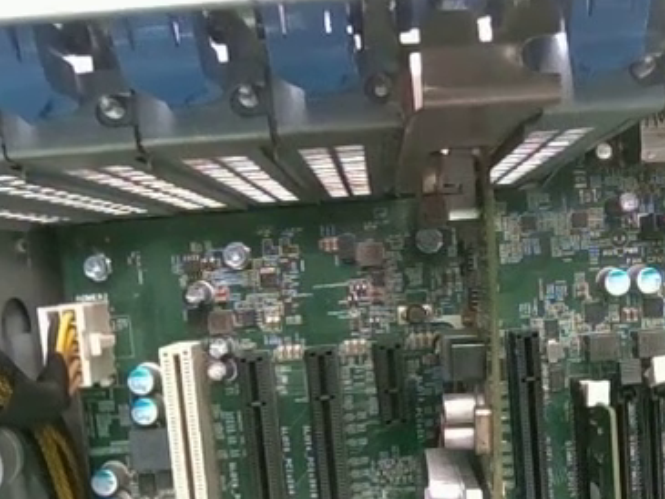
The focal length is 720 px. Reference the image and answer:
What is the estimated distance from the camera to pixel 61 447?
20.5 centimetres

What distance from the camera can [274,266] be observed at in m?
0.22

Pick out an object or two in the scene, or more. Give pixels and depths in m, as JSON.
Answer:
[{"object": "motherboard", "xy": [296, 279], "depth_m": 0.221}]

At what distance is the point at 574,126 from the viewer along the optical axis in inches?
4.83

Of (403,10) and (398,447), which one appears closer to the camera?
(403,10)

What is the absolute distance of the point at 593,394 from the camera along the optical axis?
194 mm

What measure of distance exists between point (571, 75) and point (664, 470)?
0.503 ft

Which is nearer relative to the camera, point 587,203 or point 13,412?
point 13,412

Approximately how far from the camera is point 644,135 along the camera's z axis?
200 mm

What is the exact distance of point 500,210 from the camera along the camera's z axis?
218mm

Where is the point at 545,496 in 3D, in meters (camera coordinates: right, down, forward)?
(0.066, 0.076, 0.210)

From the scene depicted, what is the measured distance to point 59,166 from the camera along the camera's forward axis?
0.407ft

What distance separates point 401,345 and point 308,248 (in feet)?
0.13

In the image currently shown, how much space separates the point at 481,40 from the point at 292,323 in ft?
0.42

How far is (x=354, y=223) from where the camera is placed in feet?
0.72

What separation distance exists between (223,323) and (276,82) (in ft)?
0.40

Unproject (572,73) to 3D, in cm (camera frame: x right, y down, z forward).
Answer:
(3.6, -2.7, 10.8)

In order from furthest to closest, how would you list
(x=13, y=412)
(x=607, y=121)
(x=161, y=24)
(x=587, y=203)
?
(x=587, y=203) → (x=13, y=412) → (x=607, y=121) → (x=161, y=24)
